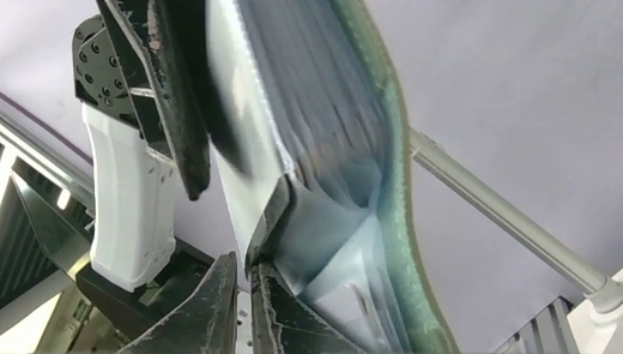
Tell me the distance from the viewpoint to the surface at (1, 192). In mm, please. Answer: 3208 millimetres
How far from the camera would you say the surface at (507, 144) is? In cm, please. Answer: 64.1 centimetres
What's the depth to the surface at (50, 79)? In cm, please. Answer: 76.6 centimetres
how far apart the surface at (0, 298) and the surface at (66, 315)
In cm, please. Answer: 157.4 centimetres
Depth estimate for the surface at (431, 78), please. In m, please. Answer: 0.638 metres
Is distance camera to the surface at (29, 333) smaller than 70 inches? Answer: No
